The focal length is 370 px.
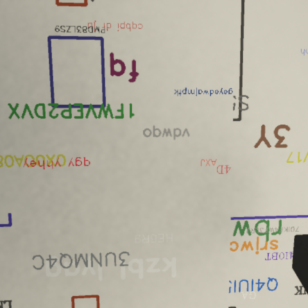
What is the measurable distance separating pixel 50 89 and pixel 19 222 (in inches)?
2.17

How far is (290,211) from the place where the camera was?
157 mm

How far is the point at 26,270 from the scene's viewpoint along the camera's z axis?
0.161m

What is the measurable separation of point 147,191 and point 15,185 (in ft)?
0.171

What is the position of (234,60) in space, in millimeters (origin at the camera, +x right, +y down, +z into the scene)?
(32, -37, 146)

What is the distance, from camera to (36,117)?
0.150m

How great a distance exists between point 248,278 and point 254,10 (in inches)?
4.45

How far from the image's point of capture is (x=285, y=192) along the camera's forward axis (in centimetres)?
15.5

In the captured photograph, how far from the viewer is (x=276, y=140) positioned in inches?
5.98

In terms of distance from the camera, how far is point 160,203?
0.512 ft

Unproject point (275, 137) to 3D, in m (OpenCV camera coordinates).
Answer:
(0.050, -0.007, 0.152)

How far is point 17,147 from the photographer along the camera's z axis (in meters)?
0.152

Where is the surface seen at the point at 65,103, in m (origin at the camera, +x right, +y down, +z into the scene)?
(-0.034, -0.020, 0.149)

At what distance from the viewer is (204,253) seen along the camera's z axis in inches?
6.29

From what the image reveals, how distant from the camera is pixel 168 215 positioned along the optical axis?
157 mm
